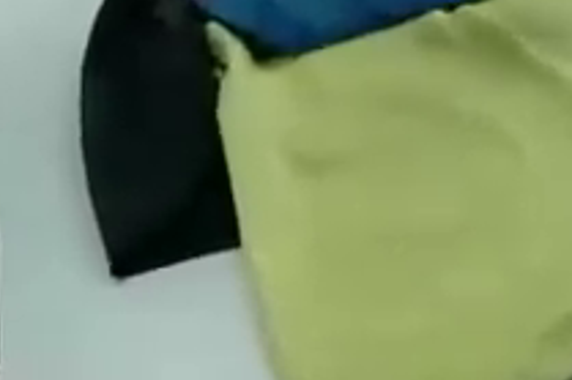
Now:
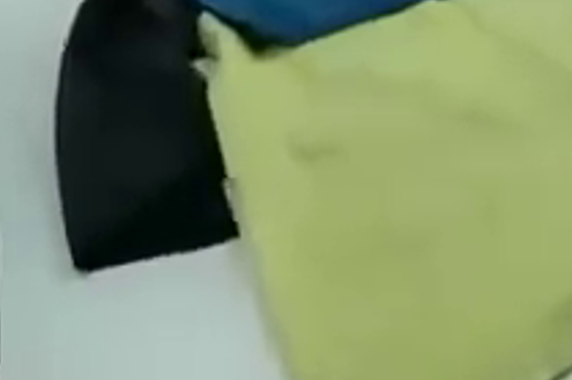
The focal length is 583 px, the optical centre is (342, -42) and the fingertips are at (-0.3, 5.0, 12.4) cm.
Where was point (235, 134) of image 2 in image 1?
[239, 143]
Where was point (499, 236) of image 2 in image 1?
[504, 248]
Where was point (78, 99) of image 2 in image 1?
[98, 107]
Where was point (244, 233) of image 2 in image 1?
[245, 243]
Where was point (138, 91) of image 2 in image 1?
[155, 100]
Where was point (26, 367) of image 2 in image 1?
[41, 374]
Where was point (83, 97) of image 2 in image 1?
[103, 104]
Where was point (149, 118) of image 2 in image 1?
[167, 127]
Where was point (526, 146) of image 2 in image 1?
[533, 159]
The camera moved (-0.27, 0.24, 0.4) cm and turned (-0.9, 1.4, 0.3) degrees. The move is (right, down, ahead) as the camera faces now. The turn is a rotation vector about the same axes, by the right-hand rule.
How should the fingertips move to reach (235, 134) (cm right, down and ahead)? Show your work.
In image 1: (239, 143)
Lens distortion: small
Without the rotation = (239, 143) rotated by (0.9, -1.4, -0.3) degrees = (226, 134)
Disparity in x = 226 - 235 = -9 px, too small to triangulate
Depth by eye: about 27.0 cm
Right of the camera: about -5.2 cm
Down from the camera: about 8.5 cm
From the fingertips = (right, down, depth) - fingertips = (-5.2, 8.5, 27.0) - (-0.3, 5.0, 12.4) = (-4.9, 3.5, 14.6) cm
Between the fingers? no
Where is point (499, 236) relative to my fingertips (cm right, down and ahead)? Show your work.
In image 1: (504, 248)
Lens distortion: too large to triangulate
Depth by eye: about 22.3 cm
Right of the camera: about 6.8 cm
Down from the camera: about 11.9 cm
From the fingertips = (right, down, depth) - fingertips = (6.8, 11.9, 22.3) - (-0.3, 5.0, 12.4) = (7.1, 6.9, 9.9) cm
Between the fingers? no
